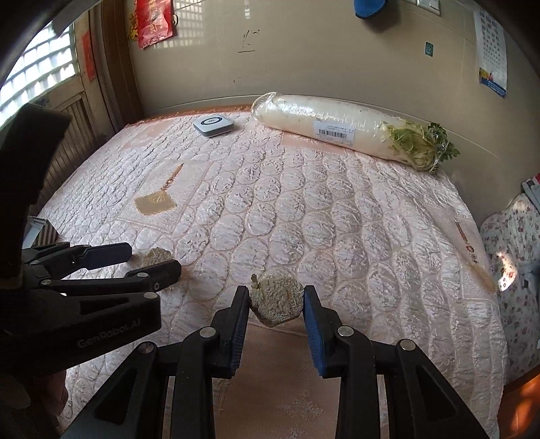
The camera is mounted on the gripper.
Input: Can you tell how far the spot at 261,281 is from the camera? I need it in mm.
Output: 116 millimeters
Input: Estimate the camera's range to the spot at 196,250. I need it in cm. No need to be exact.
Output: 18 centimeters
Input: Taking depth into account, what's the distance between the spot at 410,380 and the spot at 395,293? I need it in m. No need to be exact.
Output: 0.11 meters
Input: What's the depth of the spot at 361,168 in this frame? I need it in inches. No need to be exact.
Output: 10 inches
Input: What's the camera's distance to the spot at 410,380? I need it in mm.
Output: 46 millimeters
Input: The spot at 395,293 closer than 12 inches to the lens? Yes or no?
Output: yes
